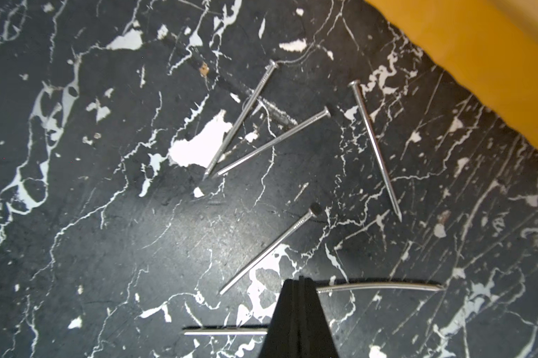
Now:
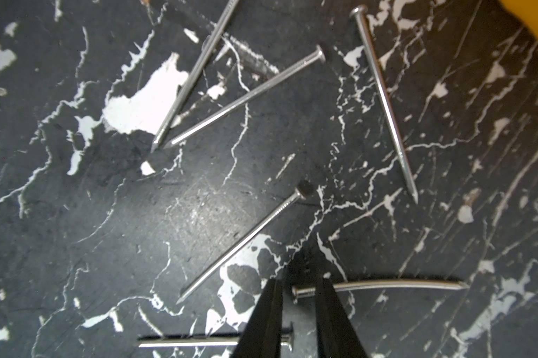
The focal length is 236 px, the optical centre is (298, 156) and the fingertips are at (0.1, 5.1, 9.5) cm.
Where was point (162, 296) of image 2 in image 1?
[204, 292]
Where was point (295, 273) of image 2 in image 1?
[308, 275]
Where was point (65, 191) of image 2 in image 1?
[136, 209]
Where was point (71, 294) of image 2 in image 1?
[133, 290]
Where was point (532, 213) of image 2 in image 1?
[492, 230]
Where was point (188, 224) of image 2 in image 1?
[226, 235]
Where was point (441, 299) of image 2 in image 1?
[424, 299]
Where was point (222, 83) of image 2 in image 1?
[256, 131]
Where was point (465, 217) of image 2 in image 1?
[440, 233]
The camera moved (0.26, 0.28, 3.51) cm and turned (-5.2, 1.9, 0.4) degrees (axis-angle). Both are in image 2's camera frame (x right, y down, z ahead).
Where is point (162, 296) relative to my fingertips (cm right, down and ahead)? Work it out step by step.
Same point in image 1: (204, 292)
Lens distortion: small
With the camera's turn undone = (204, 292) rotated by (5.2, -1.9, -0.4) degrees = (200, 267)
Parallax in x = 200 − 162 = 38 px
Pixels from centre = 200 − 298 = -98 px
Depth = (focal length × move right − pixels from centre × move ahead) / parallax = (236 × 0.26 − (-98) × 3.51) / 38 = (61.36 − (-343.98)) / 38 = 405.34 / 38 = 10.7 cm
Right of the camera ≈ -6.2 cm
Down from the camera ≈ 5.9 cm
Offset = (right, down, depth) − fingertips = (-6.2, 5.9, 10.7) − (0.1, 5.1, 9.5) = (-6.3, 0.8, 1.2) cm
Would the fingertips close on that exact spot? no
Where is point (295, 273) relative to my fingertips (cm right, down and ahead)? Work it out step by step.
Same point in image 1: (308, 275)
Lens distortion: small
With the camera's turn undone = (308, 275) rotated by (5.2, -1.9, -0.4) degrees = (301, 249)
Parallax in y = 249 − 273 = -24 px
Pixels from centre = 249 − 156 = 93 px
Depth = (focal length × move down − pixels from centre × move ahead) / parallax = (236 × 0.28 − 93 × 3.51) / (-24) = (66.08 − 326.43) / (-24) = -260.35 / (-24) = 10.8 cm
Right of the camera ≈ -0.1 cm
Down from the camera ≈ 5.0 cm
Offset = (right, down, depth) − fingertips = (-0.1, 5.0, 10.8) − (0.1, 5.1, 9.5) = (-0.2, -0.1, 1.3) cm
Would the fingertips close on that exact spot? maybe
